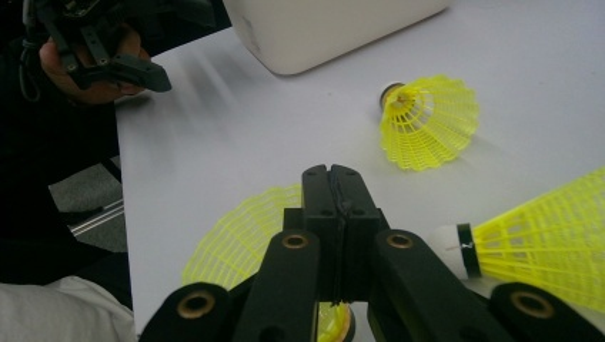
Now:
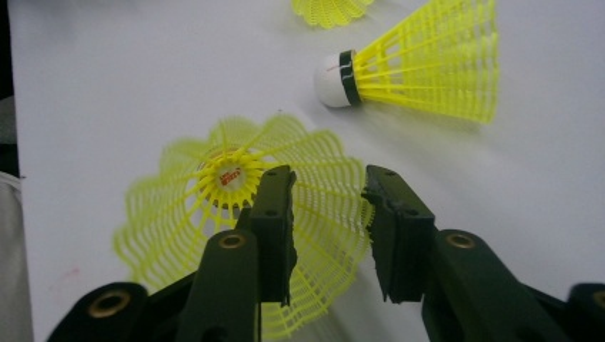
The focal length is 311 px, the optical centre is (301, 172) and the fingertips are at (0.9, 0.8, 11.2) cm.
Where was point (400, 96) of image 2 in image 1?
[531, 276]
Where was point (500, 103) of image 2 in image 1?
out of view
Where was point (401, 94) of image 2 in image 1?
[533, 275]
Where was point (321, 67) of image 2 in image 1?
[438, 244]
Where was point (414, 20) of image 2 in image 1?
[545, 203]
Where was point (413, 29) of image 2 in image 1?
[544, 211]
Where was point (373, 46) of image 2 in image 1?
[495, 222]
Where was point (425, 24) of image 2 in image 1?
[561, 209]
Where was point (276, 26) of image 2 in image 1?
[364, 164]
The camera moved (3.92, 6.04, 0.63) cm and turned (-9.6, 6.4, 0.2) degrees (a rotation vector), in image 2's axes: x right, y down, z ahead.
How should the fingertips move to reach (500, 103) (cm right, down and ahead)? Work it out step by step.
Match in image 1: out of view, so can't triangulate
Depth by eye ≈ 15.7 cm
Right of the camera ≈ 10.2 cm
Down from the camera ≈ -3.5 cm
From the fingertips = (right, down, depth) − fingertips = (10.2, -3.5, 15.7) − (0.9, 0.8, 11.2) = (9.3, -4.3, 4.5) cm
Would the fingertips close on that exact spot? no
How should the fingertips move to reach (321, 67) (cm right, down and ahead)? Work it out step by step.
Match in image 1: (438, 244)
Lens distortion: small
With the camera's turn undone = (438, 244) rotated by (9.6, -6.4, -0.2) degrees = (396, 188)
Parallax in y = 188 − 67 = 121 px
Pixels from centre = 188 − 172 = 16 px
Depth = (focal length × move down − pixels from centre × move ahead) ÷ parallax = (311 × 6.04 − 16 × 0.63) ÷ 121 = (1878.44 − 10.08) ÷ 121 = 1868.36 ÷ 121 = 15.4 cm
Right of the camera = (x − centre x) × depth ÷ focal length = (321 − 301) × 15.4 ÷ 311 = 1.0 cm
Down from the camera = (y − centre y) × depth ÷ focal length = (67 − 172) × 15.4 ÷ 311 = -5.2 cm
From the fingertips = (right, down, depth) − fingertips = (1.0, -5.2, 15.4) − (0.9, 0.8, 11.2) = (0.1, -6.0, 4.2) cm
Would the fingertips close on that exact spot? no
